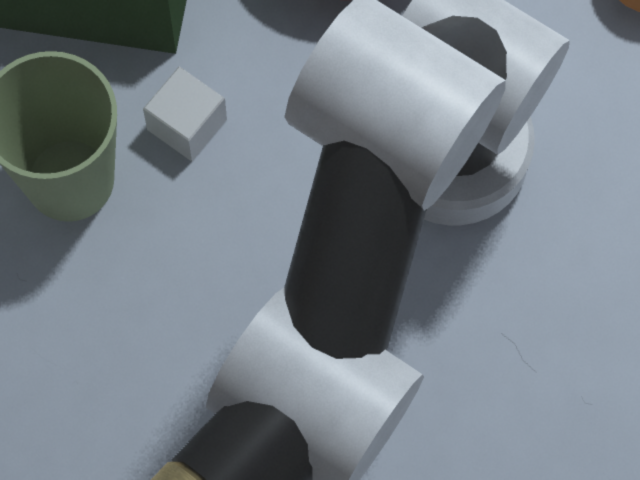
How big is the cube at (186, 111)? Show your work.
True size ≈ 4.4 cm
Edge pixels: (165, 141), (205, 85)
Apparent size = √((205 - 165)² + (141 - 85)²) = 69 px
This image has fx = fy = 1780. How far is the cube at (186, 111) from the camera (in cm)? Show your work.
Depth = focal length · true size / apparent size = 1780 · 4.4 / 69 = 113.5 cm
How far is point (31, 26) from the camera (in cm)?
110.4
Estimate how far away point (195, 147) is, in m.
1.073
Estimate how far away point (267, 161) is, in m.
1.087
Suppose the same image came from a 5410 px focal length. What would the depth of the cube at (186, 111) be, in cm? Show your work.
Depth = focal length · true size / apparent size = 5410 · 4.4 / 69 = 345.0 cm
